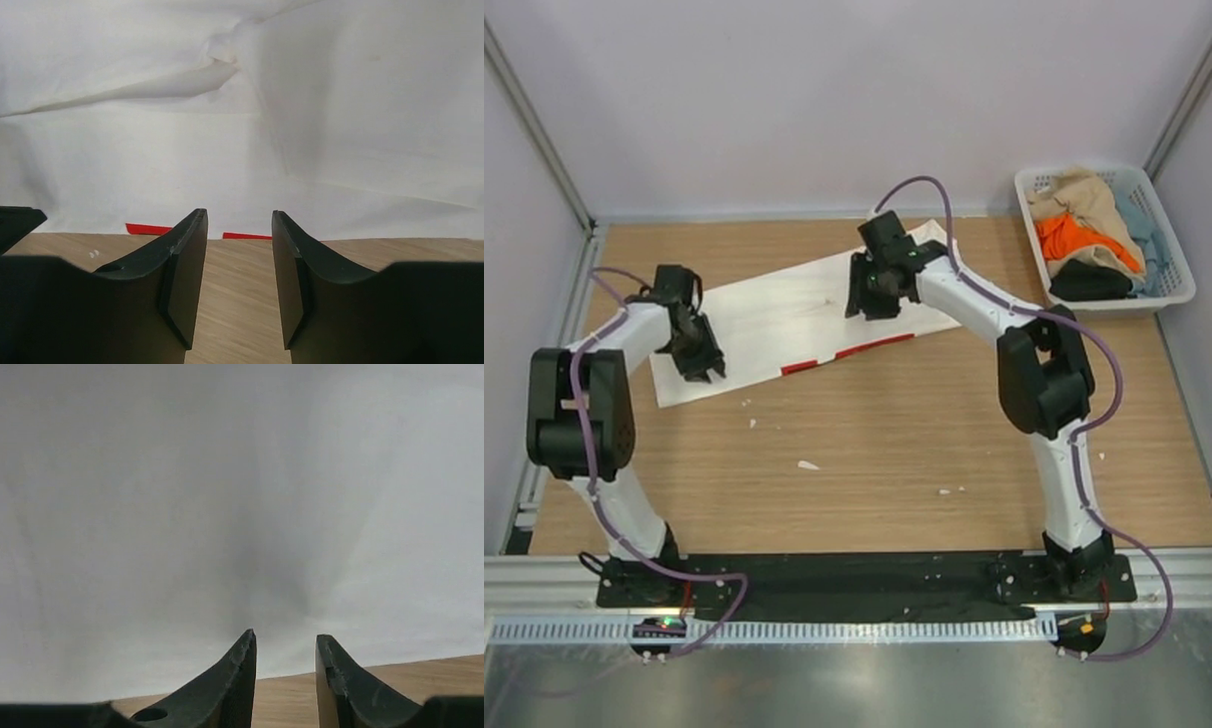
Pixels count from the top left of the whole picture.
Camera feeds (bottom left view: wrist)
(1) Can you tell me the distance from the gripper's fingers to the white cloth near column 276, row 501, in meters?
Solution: Around 0.05 m, I'd say.
